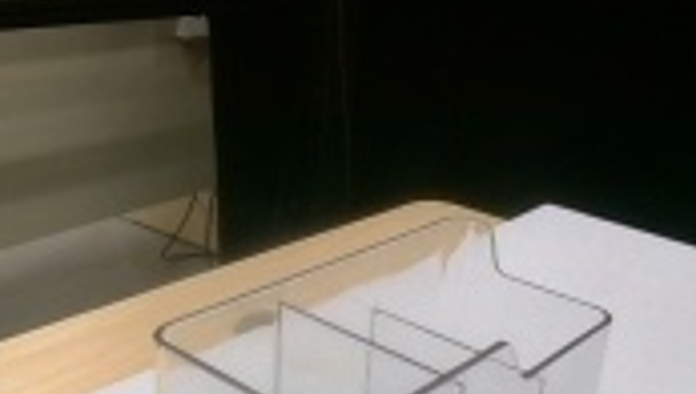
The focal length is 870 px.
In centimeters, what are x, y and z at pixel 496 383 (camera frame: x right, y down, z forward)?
(3.5, 4.5, 20.5)

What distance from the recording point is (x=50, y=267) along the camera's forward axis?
179.4 centimetres

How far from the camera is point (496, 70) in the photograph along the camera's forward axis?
1265 millimetres

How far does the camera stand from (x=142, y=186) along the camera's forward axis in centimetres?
176.3

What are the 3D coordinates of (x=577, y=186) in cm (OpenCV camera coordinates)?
(30.6, -1.2, 118.1)

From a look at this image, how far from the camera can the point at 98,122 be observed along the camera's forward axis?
5.391 feet

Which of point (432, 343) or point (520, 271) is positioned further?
point (520, 271)

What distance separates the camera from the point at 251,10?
1315mm

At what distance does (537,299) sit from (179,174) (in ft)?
5.291

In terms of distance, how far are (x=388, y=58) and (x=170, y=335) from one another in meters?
1.252

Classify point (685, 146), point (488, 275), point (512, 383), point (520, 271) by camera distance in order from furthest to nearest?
point (685, 146), point (520, 271), point (488, 275), point (512, 383)

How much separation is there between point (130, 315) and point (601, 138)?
0.824m

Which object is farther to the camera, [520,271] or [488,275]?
[520,271]

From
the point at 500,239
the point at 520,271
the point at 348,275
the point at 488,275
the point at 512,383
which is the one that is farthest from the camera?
the point at 500,239

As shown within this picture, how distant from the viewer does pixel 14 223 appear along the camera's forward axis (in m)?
1.559

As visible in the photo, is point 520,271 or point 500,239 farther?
point 500,239

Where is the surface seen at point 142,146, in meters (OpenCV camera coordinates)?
(-0.410, -0.098, 1.736)

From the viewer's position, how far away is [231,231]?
1439 mm

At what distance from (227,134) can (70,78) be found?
39.0cm

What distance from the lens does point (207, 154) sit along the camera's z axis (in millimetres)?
1874

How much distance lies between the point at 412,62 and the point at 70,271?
2.935ft

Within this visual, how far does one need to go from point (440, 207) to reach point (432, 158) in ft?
2.327

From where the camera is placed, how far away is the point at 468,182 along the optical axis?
132.9cm
